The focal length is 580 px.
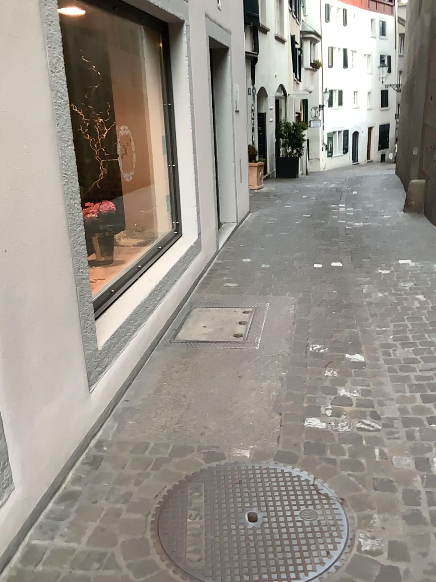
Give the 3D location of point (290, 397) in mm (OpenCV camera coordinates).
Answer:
(376, 550, 3018)

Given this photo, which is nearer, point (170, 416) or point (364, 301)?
point (170, 416)

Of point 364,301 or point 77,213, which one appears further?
point 364,301

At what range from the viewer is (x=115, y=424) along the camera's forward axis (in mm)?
2782

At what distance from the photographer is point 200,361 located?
3460mm

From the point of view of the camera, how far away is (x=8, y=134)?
1.95 meters

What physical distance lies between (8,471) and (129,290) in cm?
166

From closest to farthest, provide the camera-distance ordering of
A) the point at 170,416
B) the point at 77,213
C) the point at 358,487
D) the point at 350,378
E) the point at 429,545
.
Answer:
the point at 429,545 → the point at 358,487 → the point at 77,213 → the point at 170,416 → the point at 350,378

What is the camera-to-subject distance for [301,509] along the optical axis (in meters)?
2.18

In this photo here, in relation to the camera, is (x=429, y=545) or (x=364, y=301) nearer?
(x=429, y=545)

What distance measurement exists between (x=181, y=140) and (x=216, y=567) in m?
3.61

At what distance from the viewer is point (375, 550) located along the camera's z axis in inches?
77.8

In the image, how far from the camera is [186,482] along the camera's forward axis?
236 centimetres

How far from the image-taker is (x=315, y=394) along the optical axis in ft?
9.95

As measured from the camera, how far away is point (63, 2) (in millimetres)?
2871

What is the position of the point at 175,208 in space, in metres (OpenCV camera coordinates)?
(-0.36, -0.70, 4.91)

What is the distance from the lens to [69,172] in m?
2.43

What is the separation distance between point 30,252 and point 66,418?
727mm

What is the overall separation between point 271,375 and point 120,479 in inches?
45.6

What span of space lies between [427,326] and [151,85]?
2708 millimetres

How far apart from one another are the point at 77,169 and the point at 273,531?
6.71 ft

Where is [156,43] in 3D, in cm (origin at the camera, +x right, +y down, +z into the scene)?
(-48, -191, 448)

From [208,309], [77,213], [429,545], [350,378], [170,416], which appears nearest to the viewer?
[429,545]
